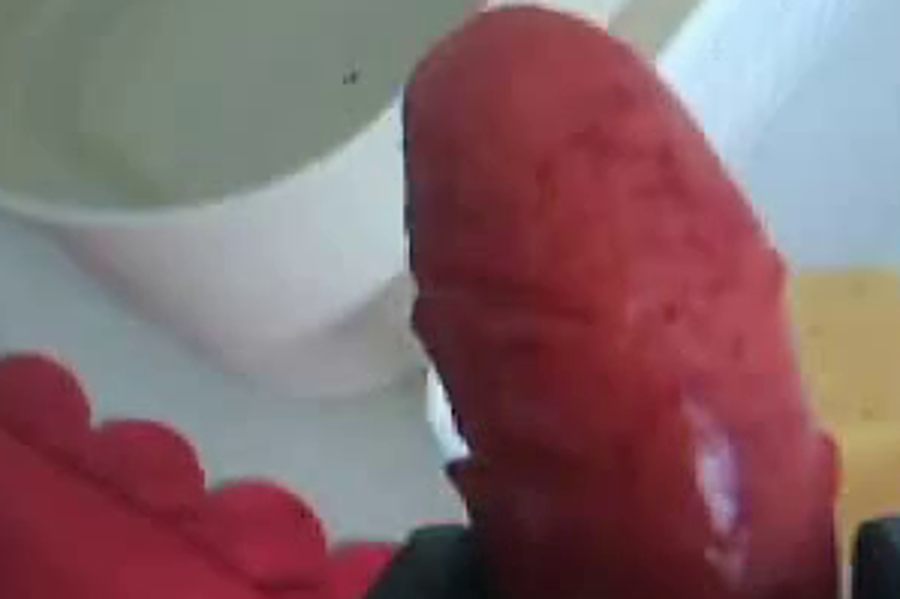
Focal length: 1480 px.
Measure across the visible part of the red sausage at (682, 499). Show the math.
Actual size ≈ 2.6 cm
Endpoints: (480, 530), (835, 477)
Apparent size = √((835 - 480)² + (530 - 477)²) = 359 px
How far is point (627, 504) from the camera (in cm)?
9.7
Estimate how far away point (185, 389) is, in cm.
37.0
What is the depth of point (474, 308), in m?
0.101
